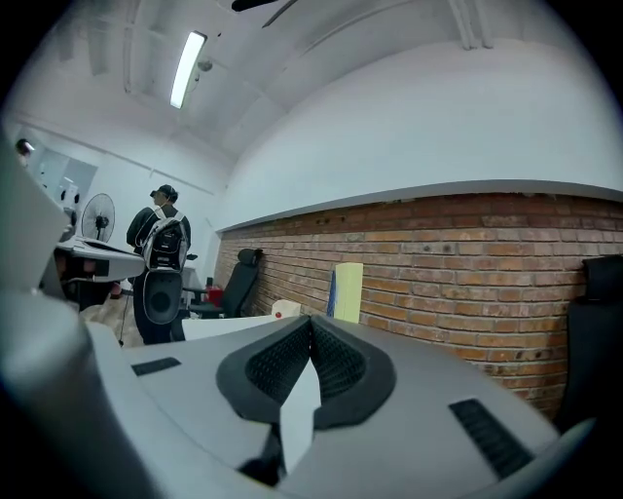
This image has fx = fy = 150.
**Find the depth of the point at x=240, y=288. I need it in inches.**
45in.

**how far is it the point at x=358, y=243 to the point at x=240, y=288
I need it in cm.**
101cm.

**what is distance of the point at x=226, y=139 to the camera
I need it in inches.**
88in.

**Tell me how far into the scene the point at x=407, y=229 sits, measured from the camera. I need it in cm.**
61cm.

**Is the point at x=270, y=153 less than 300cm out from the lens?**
Yes.

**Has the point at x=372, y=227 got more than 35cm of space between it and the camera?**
Yes.

